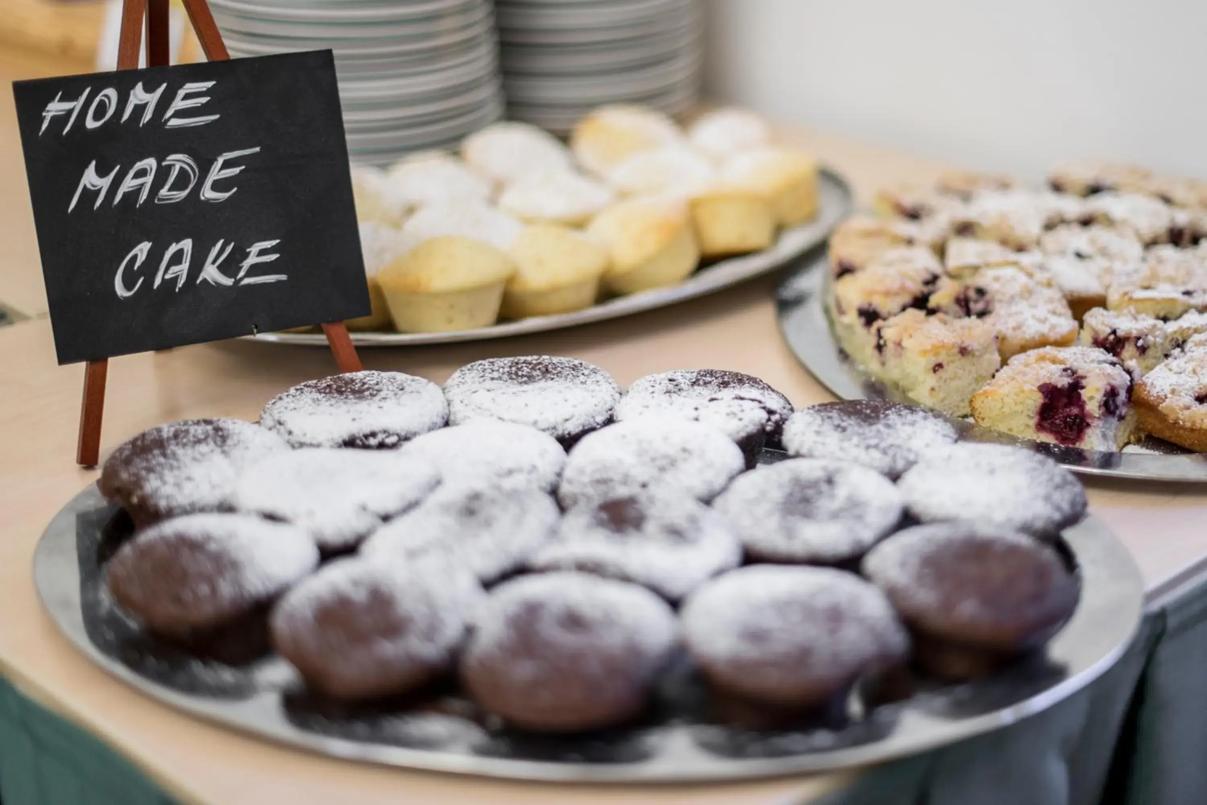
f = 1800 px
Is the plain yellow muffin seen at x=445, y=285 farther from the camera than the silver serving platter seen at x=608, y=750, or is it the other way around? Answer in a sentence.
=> It would be the plain yellow muffin.
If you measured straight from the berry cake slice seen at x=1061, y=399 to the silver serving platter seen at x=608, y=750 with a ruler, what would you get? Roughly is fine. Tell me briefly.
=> 31 cm or so.
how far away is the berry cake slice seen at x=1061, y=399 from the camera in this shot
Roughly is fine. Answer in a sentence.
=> Its depth is about 80 cm.
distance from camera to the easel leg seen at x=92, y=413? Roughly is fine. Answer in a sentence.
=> It's about 78 cm away.
